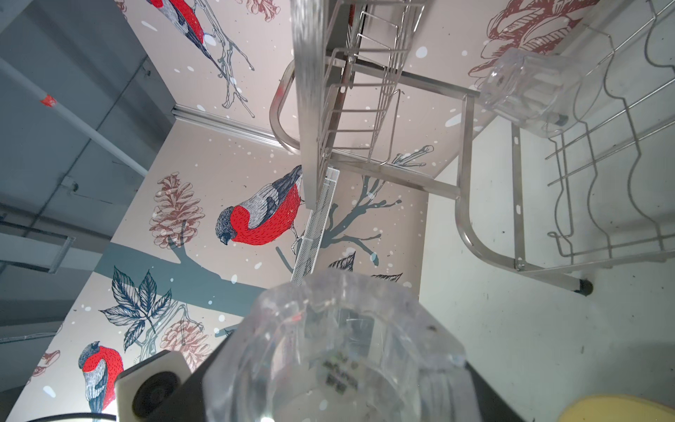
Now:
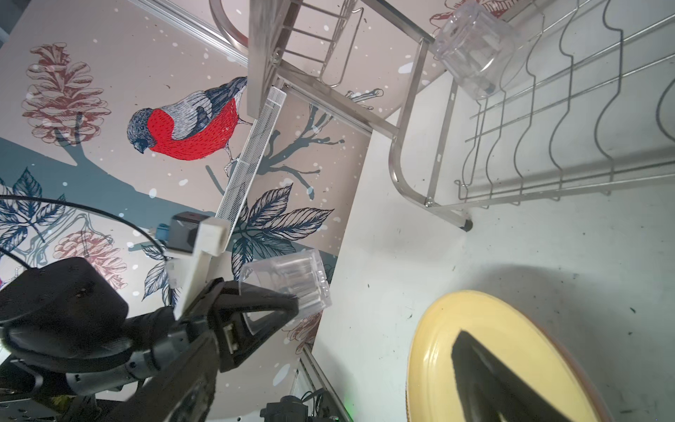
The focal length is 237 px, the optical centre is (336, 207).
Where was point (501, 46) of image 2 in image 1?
[563, 79]
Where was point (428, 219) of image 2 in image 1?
[522, 280]
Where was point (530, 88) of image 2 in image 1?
[621, 112]
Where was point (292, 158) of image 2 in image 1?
[352, 227]
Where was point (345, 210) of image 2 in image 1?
[415, 273]
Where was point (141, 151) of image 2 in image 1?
[226, 243]
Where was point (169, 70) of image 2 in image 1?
[245, 173]
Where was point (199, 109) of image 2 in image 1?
[269, 199]
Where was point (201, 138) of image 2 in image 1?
[271, 223]
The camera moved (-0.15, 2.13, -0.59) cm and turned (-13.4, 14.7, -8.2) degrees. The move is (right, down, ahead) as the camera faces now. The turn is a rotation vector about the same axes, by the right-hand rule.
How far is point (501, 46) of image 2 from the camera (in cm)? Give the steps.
Same point in image 1: (563, 79)
Lens distortion: small, but non-square pixels can throw off triangulation
Depth by eye ≈ 29.3 cm
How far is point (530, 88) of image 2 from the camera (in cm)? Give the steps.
Same point in image 1: (621, 112)
Lens distortion: small, but non-square pixels can throw off triangulation
Depth by eye ≈ 32.9 cm
